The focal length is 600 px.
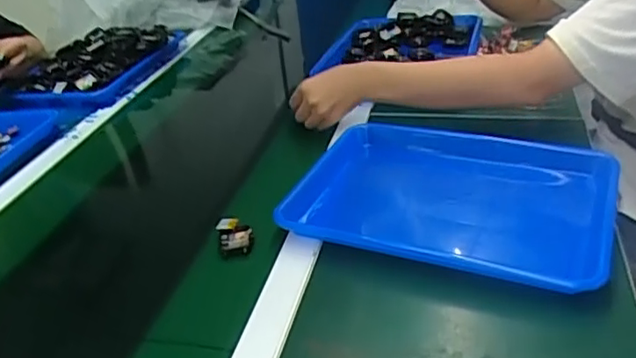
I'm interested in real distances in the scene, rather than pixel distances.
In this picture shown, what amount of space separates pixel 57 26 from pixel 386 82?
0.854 m

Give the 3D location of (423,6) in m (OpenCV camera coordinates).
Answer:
(0.206, -0.337, 1.164)

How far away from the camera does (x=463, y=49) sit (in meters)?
1.035

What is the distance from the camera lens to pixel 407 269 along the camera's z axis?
0.598m

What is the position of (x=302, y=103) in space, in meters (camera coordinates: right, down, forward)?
(-0.021, -0.104, 0.815)

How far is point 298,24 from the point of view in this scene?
1.835 meters

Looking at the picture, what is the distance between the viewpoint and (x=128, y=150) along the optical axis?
2.455m

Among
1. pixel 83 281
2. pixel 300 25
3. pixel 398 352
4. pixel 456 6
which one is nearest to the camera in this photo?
pixel 398 352

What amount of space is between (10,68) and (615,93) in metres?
0.960

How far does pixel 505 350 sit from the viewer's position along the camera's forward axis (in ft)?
1.620

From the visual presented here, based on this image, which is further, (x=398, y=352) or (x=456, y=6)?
(x=456, y=6)

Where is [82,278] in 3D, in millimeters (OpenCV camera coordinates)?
(-839, 355, 2123)

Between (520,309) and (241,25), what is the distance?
1.076 m

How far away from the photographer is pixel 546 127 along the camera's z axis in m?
0.835

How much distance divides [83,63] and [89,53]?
28 mm

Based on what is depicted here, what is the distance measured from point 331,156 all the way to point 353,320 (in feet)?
0.810

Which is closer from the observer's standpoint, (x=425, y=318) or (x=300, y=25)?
(x=425, y=318)

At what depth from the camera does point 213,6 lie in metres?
1.350

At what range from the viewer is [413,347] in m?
0.501

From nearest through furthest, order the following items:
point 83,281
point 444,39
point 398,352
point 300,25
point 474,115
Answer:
1. point 398,352
2. point 474,115
3. point 444,39
4. point 300,25
5. point 83,281

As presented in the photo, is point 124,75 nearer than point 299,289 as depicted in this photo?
No

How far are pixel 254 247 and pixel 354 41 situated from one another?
1.818 feet

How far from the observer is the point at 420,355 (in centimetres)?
49.2
